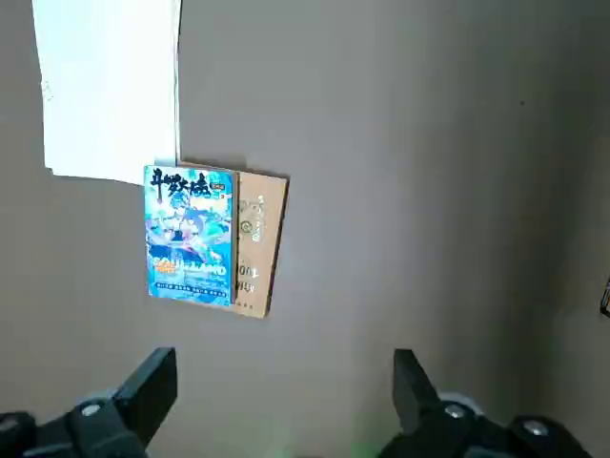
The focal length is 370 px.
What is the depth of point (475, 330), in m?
0.591
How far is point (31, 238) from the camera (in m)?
0.639
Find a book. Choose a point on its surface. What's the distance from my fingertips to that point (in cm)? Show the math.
Where the fingertips would meet: at (287, 354), depth ≈ 15.6 cm
Book: at (189, 202), depth ≈ 55.4 cm
Forward = object depth - fingertip depth = 55.4 - 15.6 = 39.8 cm
Right of the fingertips ≈ -16.8 cm
Down from the fingertips ≈ -9.8 cm
Straight-line distance = √(forward² + right² + down²) = √(39.8² + (-16.8)² + (-9.8)²) = 44.3 cm
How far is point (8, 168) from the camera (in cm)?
61.3
